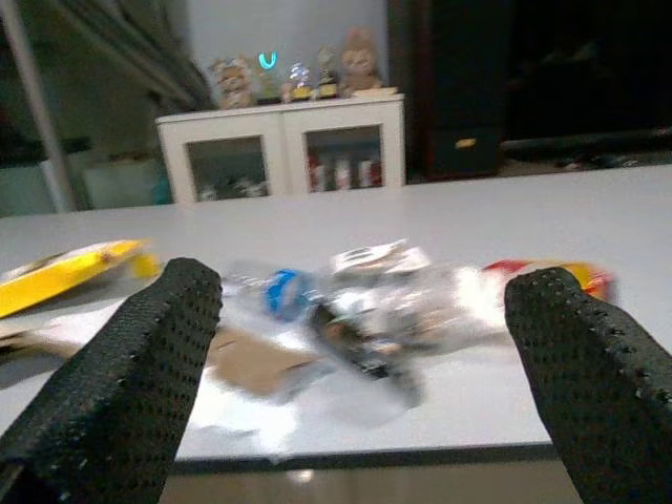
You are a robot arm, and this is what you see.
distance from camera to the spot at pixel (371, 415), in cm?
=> about 29.4cm
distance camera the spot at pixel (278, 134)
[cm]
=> about 126.5cm
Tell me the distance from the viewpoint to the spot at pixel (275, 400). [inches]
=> about 12.4in
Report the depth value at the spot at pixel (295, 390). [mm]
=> about 325mm
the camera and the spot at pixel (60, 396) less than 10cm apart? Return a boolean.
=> true
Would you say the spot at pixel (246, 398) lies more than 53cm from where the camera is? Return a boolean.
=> false
